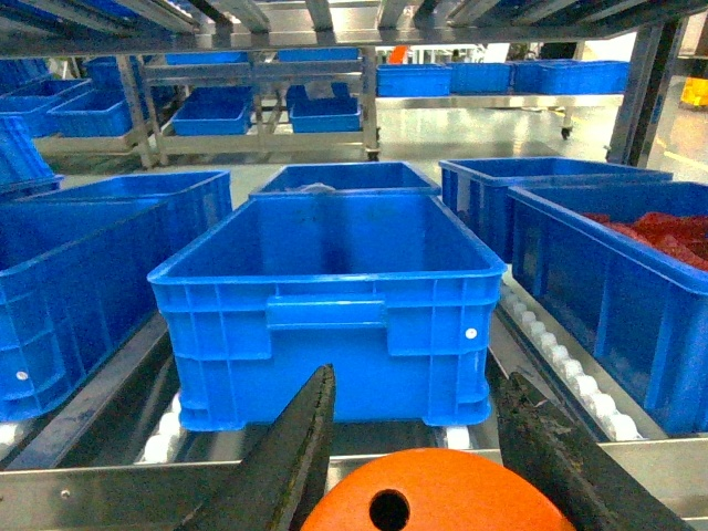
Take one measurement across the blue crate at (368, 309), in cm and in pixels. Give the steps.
True span ≈ 29.6 cm
Opposite edges: (162, 314), (493, 307)
Span in pixels = √((493 - 162)² + (314 - 307)²) = 331 px
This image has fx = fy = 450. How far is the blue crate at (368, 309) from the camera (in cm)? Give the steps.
Depth = focal length × true span / span in pixels = 450 × 29.6 / 331 = 40.2 cm
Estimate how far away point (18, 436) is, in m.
0.467
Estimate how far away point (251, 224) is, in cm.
74.1
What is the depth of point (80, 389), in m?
0.522
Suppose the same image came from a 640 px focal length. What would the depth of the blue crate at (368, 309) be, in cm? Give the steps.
Depth = focal length × true span / span in pixels = 640 × 29.6 / 331 = 57.2 cm
